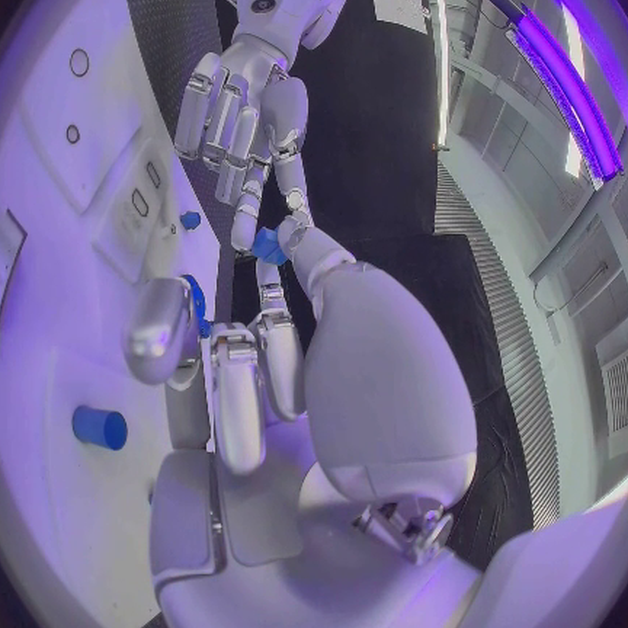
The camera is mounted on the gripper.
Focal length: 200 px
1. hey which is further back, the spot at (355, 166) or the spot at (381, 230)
spot at (381, 230)
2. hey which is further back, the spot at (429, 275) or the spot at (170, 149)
spot at (429, 275)
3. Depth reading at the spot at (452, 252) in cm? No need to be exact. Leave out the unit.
92
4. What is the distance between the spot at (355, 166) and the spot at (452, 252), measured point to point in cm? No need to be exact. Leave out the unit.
67
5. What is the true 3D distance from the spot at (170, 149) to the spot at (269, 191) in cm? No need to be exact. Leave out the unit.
75
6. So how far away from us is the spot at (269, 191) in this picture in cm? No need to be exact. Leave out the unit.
86
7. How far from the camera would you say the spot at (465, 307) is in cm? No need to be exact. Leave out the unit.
82
